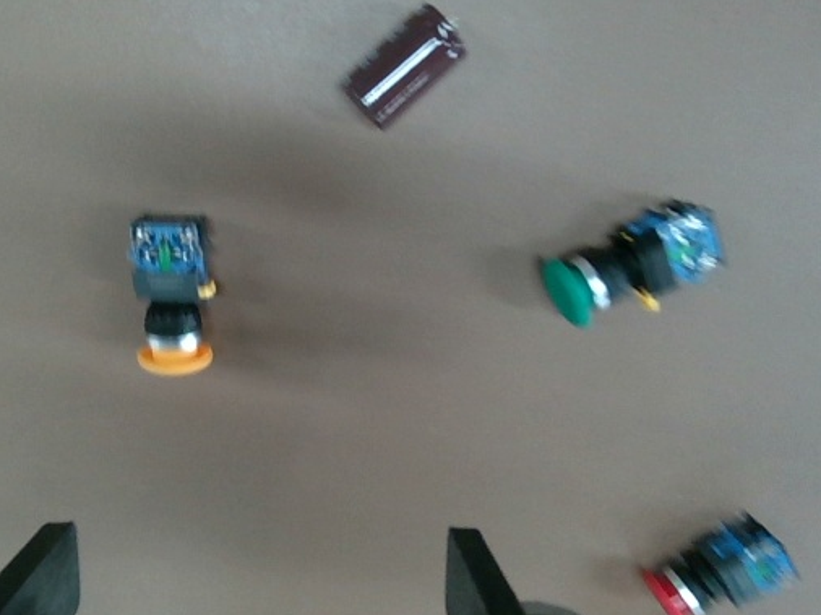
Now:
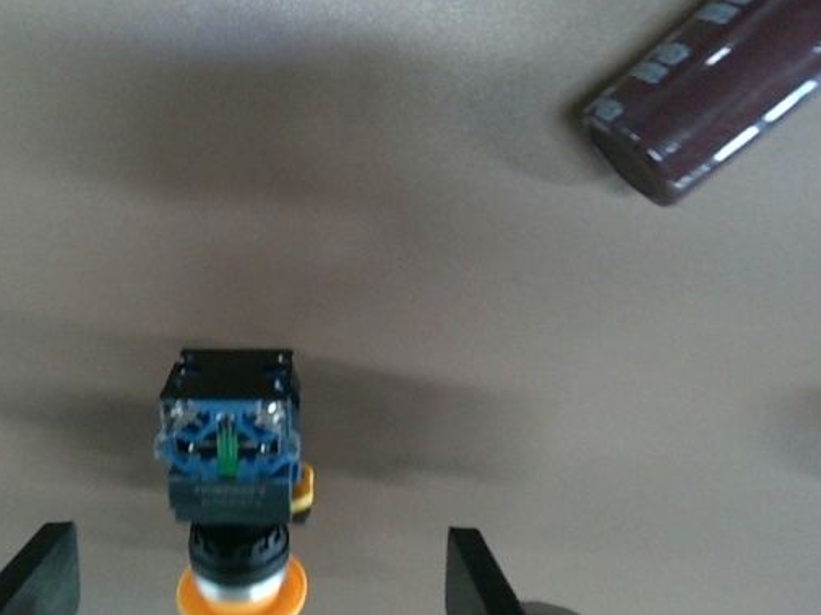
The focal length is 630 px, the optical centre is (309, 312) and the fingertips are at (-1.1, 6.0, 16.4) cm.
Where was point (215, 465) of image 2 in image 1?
[158, 265]
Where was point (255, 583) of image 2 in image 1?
[179, 339]
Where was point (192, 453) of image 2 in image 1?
[146, 259]
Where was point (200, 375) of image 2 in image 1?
[152, 219]
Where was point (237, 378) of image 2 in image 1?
[171, 218]
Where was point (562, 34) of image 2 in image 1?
[335, 47]
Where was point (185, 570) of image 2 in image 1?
[143, 344]
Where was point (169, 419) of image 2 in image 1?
[135, 238]
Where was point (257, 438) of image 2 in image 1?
[180, 251]
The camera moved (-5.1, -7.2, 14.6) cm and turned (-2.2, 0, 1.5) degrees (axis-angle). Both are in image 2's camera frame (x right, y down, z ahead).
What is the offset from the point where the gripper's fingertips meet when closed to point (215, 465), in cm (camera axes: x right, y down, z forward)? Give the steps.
In image 1: (158, 265)
Lens distortion: small
With the camera's turn undone = (158, 265) rotated by (2.2, 0, -1.5) degrees = (156, 245)
Parallax in y = 245 - 465 = -220 px
Pixels from centre = 245 - 312 = -67 px
Depth = (focal length * move down - pixels from centre * move ahead) / parallax = (630 * (-7.2) - (-67) * 14.6) / (-220) = (-4536 - (-978.2)) / (-220) = -3557.8 / (-220) = 16.2 cm
Right of the camera = (x - centre x) * depth / focal length = (215 - 309) * 16.2 / 630 = -2.4 cm
Down from the camera = (y - centre y) * depth / focal length = (465 - 312) * 16.2 / 630 = 3.9 cm
From the fingertips = (right, down, depth) - fingertips = (-2.4, 3.9, 16.2) - (-1.1, 6.0, 16.4) = (-1.3, -2.1, -0.2) cm
Between the fingers? no
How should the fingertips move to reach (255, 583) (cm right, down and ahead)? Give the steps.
In image 1: (179, 339)
Lens distortion: small
With the camera's turn undone = (179, 339) rotated by (2.2, 0, -1.5) degrees = (180, 318)
Parallax in y = 318 - 583 = -265 px
Pixels from centre = 318 - 312 = 6 px
Depth = (focal length * move down - pixels from centre * move ahead) / parallax = (630 * (-7.2) - 6 * 14.6) / (-265) = (-4536 - 87.6) / (-265) = -4623.6 / (-265) = 17.4 cm
Right of the camera = (x - centre x) * depth / focal length = (255 - 309) * 17.4 / 630 = -1.5 cm
Down from the camera = (y - centre y) * depth / focal length = (583 - 312) * 17.4 / 630 = 7.5 cm
From the fingertips = (right, down, depth) - fingertips = (-1.5, 7.5, 17.4) - (-1.1, 6.0, 16.4) = (-0.4, 1.5, 1.0) cm
Between the fingers? maybe
